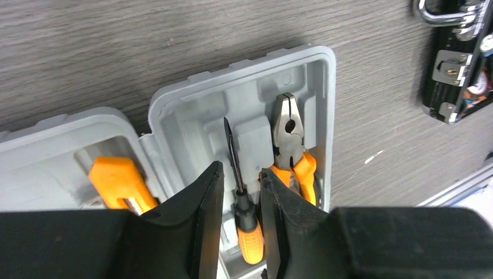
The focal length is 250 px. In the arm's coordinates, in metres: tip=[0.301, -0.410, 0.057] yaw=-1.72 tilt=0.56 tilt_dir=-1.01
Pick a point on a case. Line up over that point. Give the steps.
Case: pixel (50, 151)
Going straight down, the gripper lands at: (227, 152)
Offset right in the image ≈ -0.092 m
Offset up in the image ≈ 0.024 m
Image right, in the arm's axes = (cos(yaw), sin(yaw)) = (cos(-1.72), sin(-1.72)) = (-0.149, -0.989)
Image up, in the arm's axes = (-sin(yaw), cos(yaw)) = (0.989, -0.149)
Move = offset right * image right + offset up * image up = -0.092 * (-0.149, -0.989) + 0.024 * (0.989, -0.149) = (0.037, 0.087) m
Goal = tip + move = (0.301, -0.410) + (0.037, 0.087) = (0.338, -0.323) m
Length of the move = sqrt(0.037^2 + 0.087^2) = 0.095 m
Already lined up (within 0.02 m)? 0.095 >= 0.02, so no
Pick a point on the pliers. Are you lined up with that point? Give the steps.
Pliers: pixel (293, 160)
Going straight down, the gripper lands at: (227, 152)
Offset right in the image ≈ 0.051 m
Offset up in the image ≈ -0.018 m
Image right, in the arm's axes = (cos(yaw), sin(yaw)) = (cos(-1.72), sin(-1.72)) = (-0.149, -0.989)
Image up, in the arm's axes = (-sin(yaw), cos(yaw)) = (0.989, -0.149)
Move = offset right * image right + offset up * image up = 0.051 * (-0.149, -0.989) + (-0.018) * (0.989, -0.149) = (-0.025, -0.048) m
Goal = tip + move = (0.301, -0.410) + (-0.025, -0.048) = (0.276, -0.458) m
Length of the move = sqrt((-0.025)^2 + (-0.048)^2) = 0.054 m
Lined up (within 0.02 m)? 0.054 >= 0.02, so no
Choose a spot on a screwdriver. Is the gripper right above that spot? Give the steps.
Screwdriver: pixel (250, 239)
Going straight down, the gripper lands at: (227, 152)
Offset right in the image ≈ 0.016 m
Offset up in the image ≈ -0.090 m
Image right, in the arm's axes = (cos(yaw), sin(yaw)) = (cos(-1.72), sin(-1.72)) = (-0.149, -0.989)
Image up, in the arm's axes = (-sin(yaw), cos(yaw)) = (0.989, -0.149)
Move = offset right * image right + offset up * image up = 0.016 * (-0.149, -0.989) + (-0.090) * (0.989, -0.149) = (-0.091, -0.002) m
Goal = tip + move = (0.301, -0.410) + (-0.091, -0.002) = (0.210, -0.412) m
Length of the move = sqrt((-0.091)^2 + (-0.002)^2) = 0.091 m
Lined up (within 0.02 m)? 0.091 >= 0.02, so no
